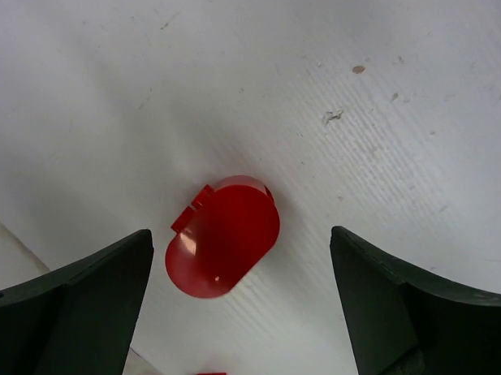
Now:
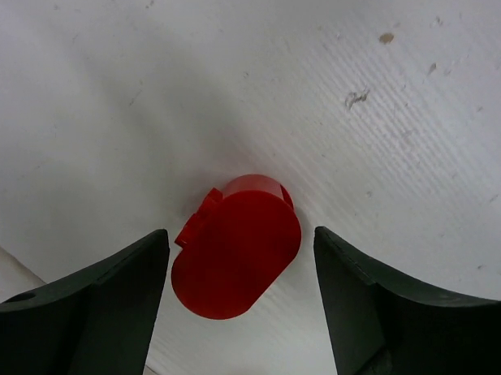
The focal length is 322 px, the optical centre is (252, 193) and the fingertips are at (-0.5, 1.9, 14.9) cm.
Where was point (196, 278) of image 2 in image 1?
[187, 260]
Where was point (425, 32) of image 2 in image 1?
[389, 67]
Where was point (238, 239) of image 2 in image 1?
[226, 227]
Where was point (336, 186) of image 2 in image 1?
[312, 189]
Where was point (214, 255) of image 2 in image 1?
[205, 240]
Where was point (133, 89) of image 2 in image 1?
[144, 94]
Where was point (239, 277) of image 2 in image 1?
[225, 260]
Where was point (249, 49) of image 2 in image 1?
[245, 69]
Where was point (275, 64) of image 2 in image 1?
[266, 83]
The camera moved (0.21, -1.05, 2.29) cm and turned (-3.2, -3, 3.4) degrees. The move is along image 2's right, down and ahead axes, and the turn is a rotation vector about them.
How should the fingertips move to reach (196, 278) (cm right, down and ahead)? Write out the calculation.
Match in image 1: (187, 260)
Lens distortion: small
Without the rotation = (187, 260) rotated by (3.2, 3, -3.4) degrees = (208, 244)
Disparity in y = 244 − 278 = -34 px
Pixels from centre = 244 − 193 = 51 px
Depth = (focal length × move down − pixels from centre × move ahead) / disparity = (322 × (-1.05) − 51 × 2.29) / (-34) = (-338.1 − 116.79) / (-34) = -454.89 / (-34) = 13.4 cm
Right of the camera = (x − centre x) × depth / focal length = (196 − 252) × 13.4 / 322 = -2.3 cm
Down from the camera = (y − centre y) × depth / focal length = (278 − 193) × 13.4 / 322 = 3.5 cm
From the fingertips = (right, down, depth) − fingertips = (-2.3, 3.5, 13.4) − (-0.5, 1.9, 14.9) = (-1.8, 1.6, -1.5) cm
Between the fingers? yes
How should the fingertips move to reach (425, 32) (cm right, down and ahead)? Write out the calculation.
Match in image 1: (389, 67)
Lens distortion: small
Without the rotation = (389, 67) rotated by (3.2, 3, -3.4) degrees = (404, 34)
Disparity in x = 404 − 425 = -21 px
Pixels from centre = 404 − 252 = 152 px
Depth = (focal length × move right − pixels from centre × move ahead) / disparity = (322 × 0.21 − 152 × 2.29) / (-21) = (67.62 − 348.08) / (-21) = -280.46 / (-21) = 13.4 cm
Right of the camera ≈ 7.3 cm
Down from the camera ≈ -6.9 cm
From the fingertips = (right, down, depth) − fingertips = (7.3, -6.9, 13.4) − (-0.5, 1.9, 14.9) = (7.8, -8.8, -1.5) cm
Between the fingers? no
